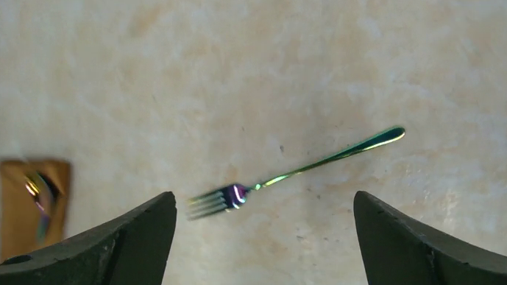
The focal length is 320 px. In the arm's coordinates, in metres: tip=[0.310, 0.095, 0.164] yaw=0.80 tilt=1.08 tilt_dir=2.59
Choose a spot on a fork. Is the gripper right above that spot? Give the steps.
Fork: pixel (224, 199)
Going straight down, the gripper lands at: (328, 202)
Offset right in the picture ~ -0.102 m
Offset up in the picture ~ 0.004 m
Picture right, in the arm's axes = (cos(yaw), sin(yaw)) = (cos(0.80), sin(0.80)) = (0.697, 0.717)
Picture up, in the arm's axes = (-sin(yaw), cos(yaw)) = (-0.717, 0.697)
Move = offset right * picture right + offset up * picture up = -0.102 * (0.697, 0.717) + 0.004 * (-0.717, 0.697) = (-0.074, -0.070) m
New position = tip + move = (0.310, 0.095) + (-0.074, -0.070) = (0.236, 0.025) m
Distance to move = sqrt((-0.074)**2 + (-0.070)**2) = 0.102 m
Lined up (within 0.02 m)? 0.102 >= 0.02, so no
